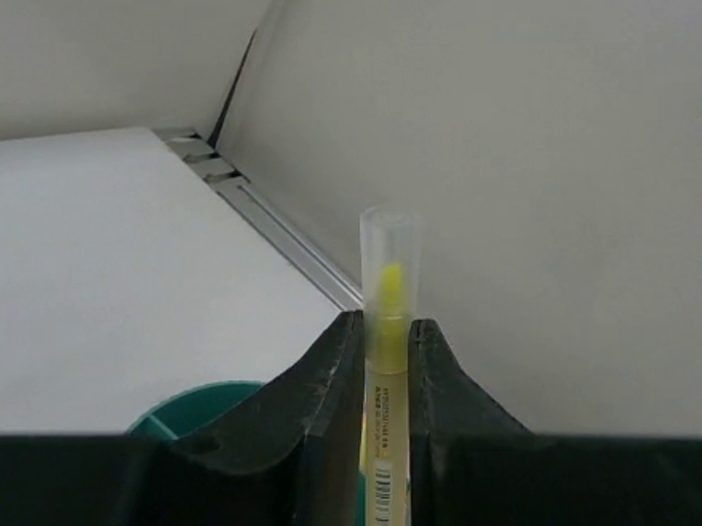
what depth is the surface at (586, 240) at
Roughly is fine. Say it as you would aloud.
Fifty-two centimetres.
From this vantage point, how far off is the surface at (368, 82)? Roughly is fine. Say it as you would aloud.
Fifty-eight centimetres.
camera to the surface at (656, 224) distance pls
Roughly is fine. Say it as you would aloud.
Forty-nine centimetres.
I want to know how far the surface at (203, 258) is from the surface at (368, 82). Roughly is fine. Say it as you would aloud.
Twenty-three centimetres.
Give me the depth of the surface at (221, 274). Roughly is fine. Say it as you would aloud.
Forty-nine centimetres.
Under 100 centimetres from the camera, the surface at (203, 258)? Return a boolean.
True
